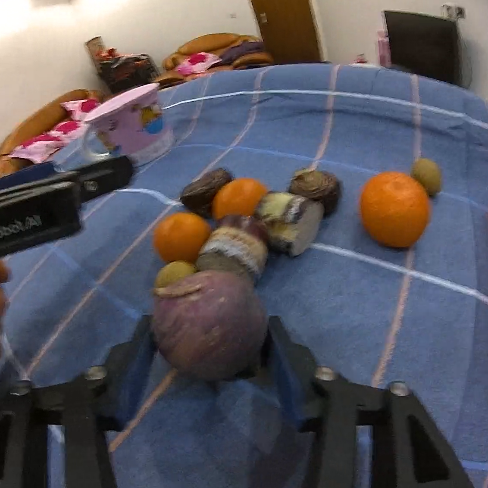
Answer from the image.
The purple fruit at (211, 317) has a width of 4.3 centimetres.
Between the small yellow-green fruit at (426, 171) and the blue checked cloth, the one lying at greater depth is the small yellow-green fruit.
